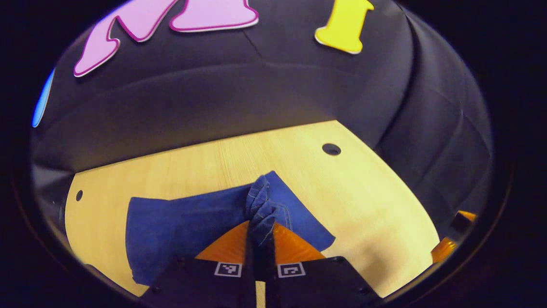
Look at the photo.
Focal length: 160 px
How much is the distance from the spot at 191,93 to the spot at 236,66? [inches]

4.0

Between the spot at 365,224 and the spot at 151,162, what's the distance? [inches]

20.6

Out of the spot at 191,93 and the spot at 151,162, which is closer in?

spot at 191,93

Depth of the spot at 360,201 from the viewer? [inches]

11.1

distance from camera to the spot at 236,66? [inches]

9.0

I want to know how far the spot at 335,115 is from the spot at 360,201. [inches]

11.7

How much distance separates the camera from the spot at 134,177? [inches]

10.7

